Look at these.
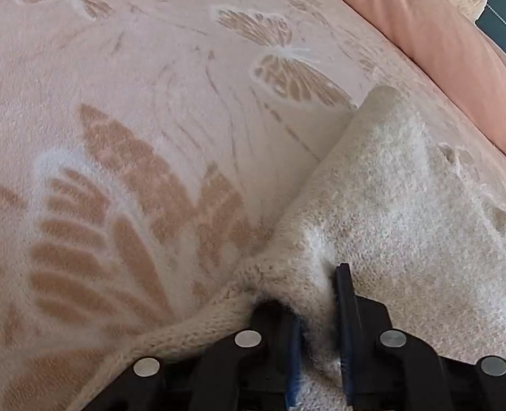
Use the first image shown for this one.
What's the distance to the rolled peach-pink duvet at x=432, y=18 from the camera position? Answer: 20.0 inches
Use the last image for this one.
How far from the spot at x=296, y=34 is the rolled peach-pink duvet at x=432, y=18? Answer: 17.7 inches
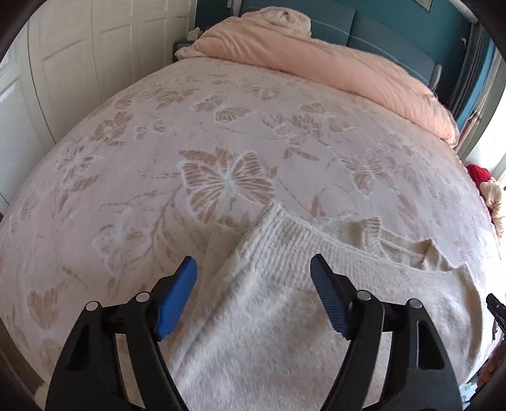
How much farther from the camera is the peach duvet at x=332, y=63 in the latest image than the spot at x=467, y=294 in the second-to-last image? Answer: 16.9 inches
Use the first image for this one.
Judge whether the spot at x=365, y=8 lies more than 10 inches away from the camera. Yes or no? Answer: yes
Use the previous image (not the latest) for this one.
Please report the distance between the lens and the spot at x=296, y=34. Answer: 10.4 inches
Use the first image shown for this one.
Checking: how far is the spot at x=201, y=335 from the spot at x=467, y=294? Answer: 6.1 inches
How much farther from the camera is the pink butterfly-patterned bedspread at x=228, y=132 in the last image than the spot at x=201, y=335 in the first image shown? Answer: 8.9 inches
